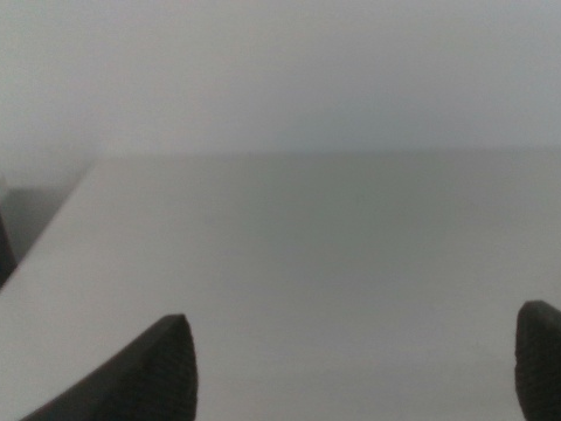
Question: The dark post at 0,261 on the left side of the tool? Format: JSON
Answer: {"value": true}

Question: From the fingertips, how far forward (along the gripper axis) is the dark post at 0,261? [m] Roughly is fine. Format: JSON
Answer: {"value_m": 0.26}

